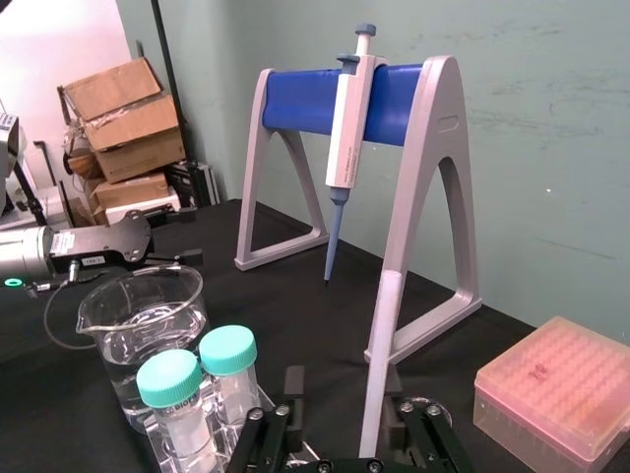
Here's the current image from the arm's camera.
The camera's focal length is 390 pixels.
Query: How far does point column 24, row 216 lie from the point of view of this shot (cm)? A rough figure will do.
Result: around 110 cm
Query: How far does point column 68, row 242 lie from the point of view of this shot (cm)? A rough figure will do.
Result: around 40 cm
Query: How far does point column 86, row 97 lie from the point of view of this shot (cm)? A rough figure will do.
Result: around 154 cm
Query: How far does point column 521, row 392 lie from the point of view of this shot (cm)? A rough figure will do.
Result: around 27 cm
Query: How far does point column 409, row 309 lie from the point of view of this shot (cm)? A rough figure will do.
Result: around 46 cm
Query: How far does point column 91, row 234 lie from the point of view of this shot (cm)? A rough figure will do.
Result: around 41 cm
